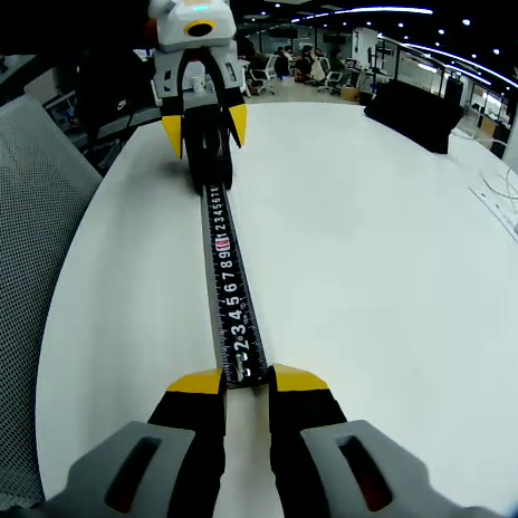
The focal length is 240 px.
How wide do my fingers need to spread to hold the black tape measure (centimeters)? Use a full sentence. The black tape measure is approximately 2.4 cm in width.
